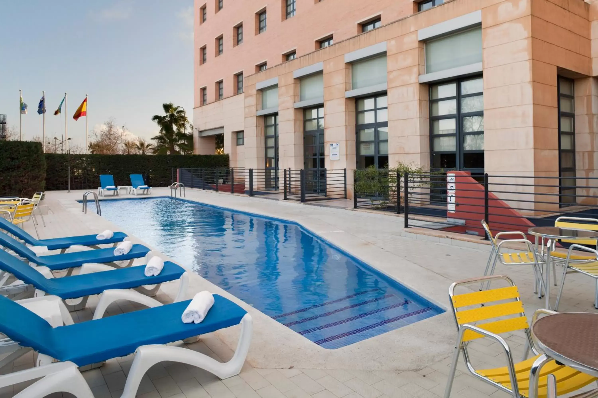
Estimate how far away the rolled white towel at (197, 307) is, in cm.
333.0
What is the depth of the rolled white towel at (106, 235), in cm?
683.2
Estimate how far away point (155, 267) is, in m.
4.684
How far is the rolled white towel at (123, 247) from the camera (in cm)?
568.8
